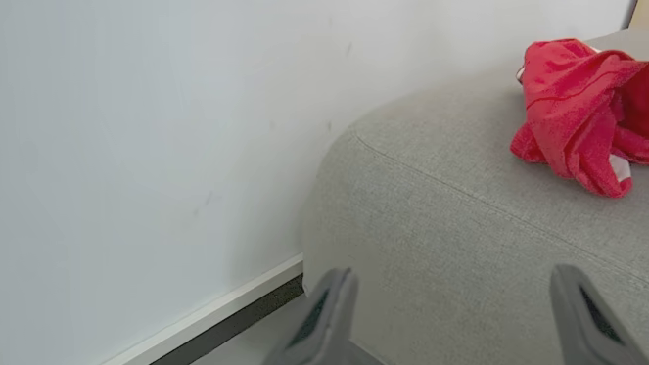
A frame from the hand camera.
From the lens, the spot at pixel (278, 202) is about six hundred forty-six millimetres away.
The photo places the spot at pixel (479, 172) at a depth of four hundred five millimetres.
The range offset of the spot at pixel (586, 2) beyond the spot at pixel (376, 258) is six hundred sixty-eight millimetres.
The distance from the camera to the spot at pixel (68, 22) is four hundred sixteen millimetres.
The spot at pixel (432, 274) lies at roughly four hundred seven millimetres from the camera.
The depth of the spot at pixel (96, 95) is four hundred fifty millimetres.
